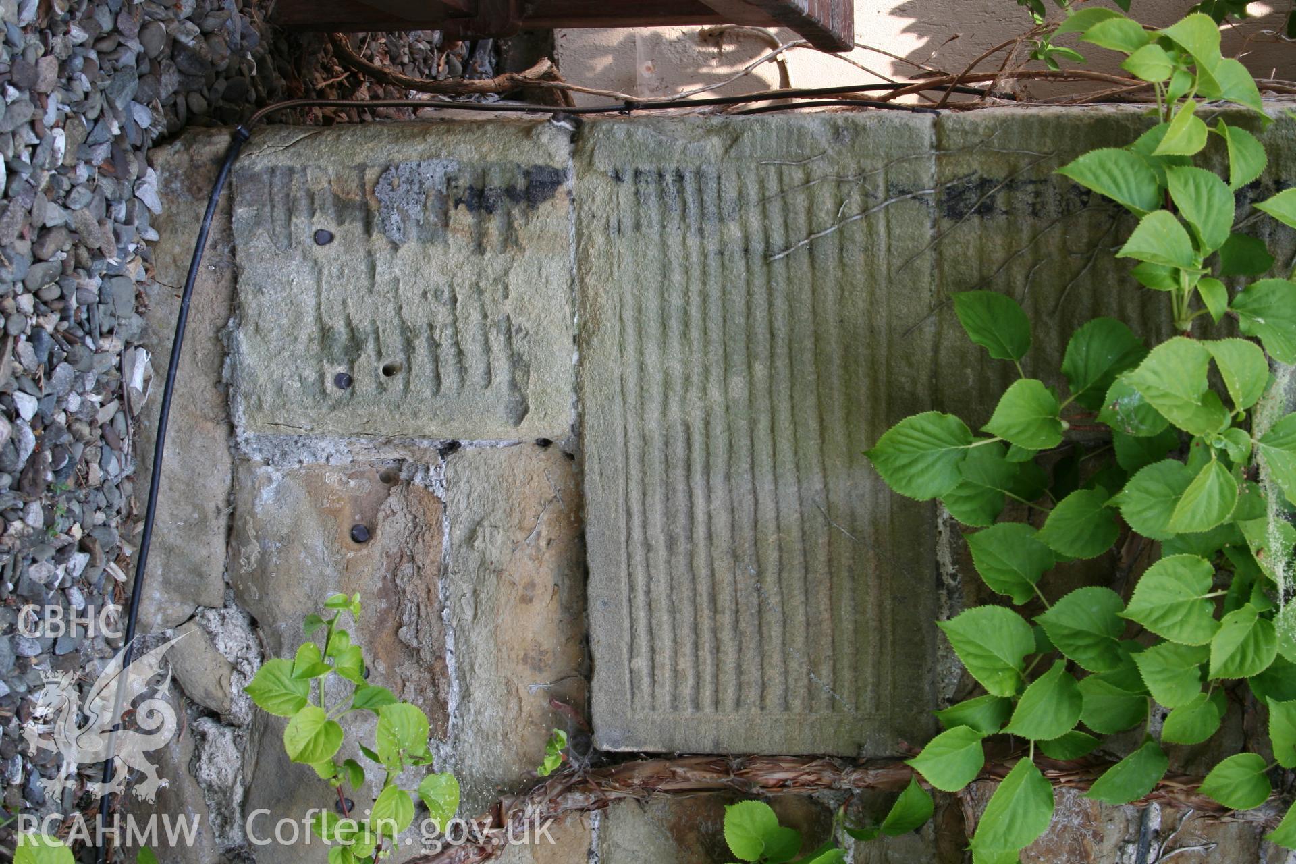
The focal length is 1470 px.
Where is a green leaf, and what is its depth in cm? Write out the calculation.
Pixel: (1181, 386)
Edge pixels: (1152, 349), (1216, 432)
Size in pixels = √((1216 − 1152)² + (432 − 349)²) = 105 px
True size ≈ 7.7 cm
Depth = focal length × true size ÷ size in pixels = 1470 × 7.7 ÷ 105 = 107.8 cm
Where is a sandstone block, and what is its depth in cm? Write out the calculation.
Pixel: (753, 430)
Edge pixels: (748, 119), (759, 752)
Size in pixels = √((759 − 748)² + (752 − 119)²) = 633 px
True size ≈ 56.0 cm
Depth = focal length × true size ÷ size in pixels = 1470 × 56.0 ÷ 633 = 130.0 cm
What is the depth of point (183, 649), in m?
1.44
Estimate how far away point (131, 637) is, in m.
1.42
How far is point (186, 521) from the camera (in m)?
1.43
